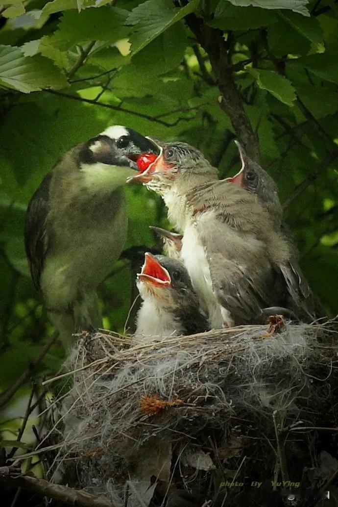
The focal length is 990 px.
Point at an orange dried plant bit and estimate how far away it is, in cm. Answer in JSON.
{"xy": [156, 404], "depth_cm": 46.0}
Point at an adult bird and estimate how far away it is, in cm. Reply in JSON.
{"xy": [80, 225], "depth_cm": 53.8}
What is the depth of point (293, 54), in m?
0.55
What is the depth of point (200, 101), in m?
0.55
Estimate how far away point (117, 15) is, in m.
0.53
